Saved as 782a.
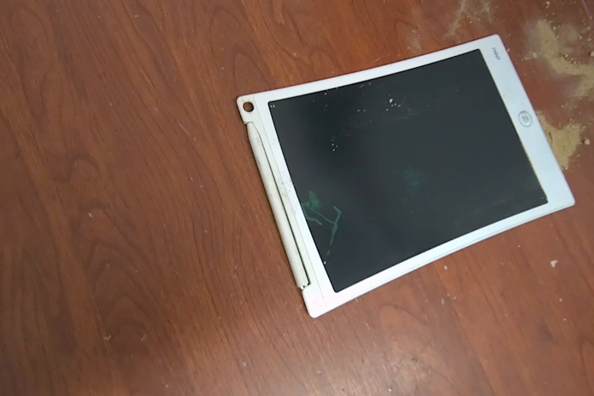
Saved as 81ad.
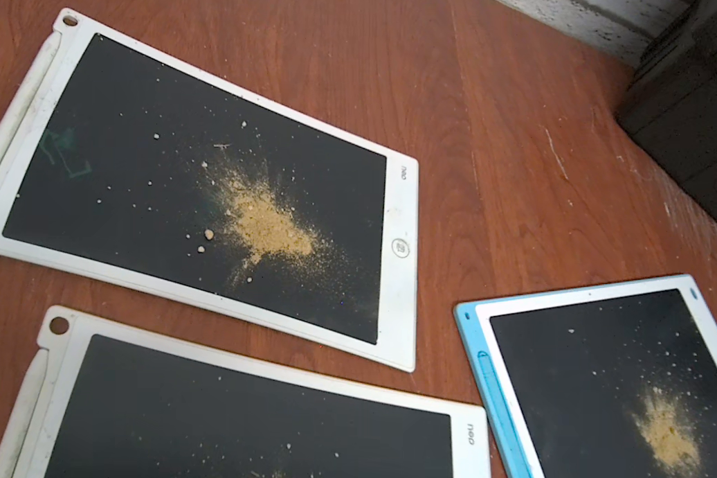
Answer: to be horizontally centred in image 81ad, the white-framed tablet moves right.
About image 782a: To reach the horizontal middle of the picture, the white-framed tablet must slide left.
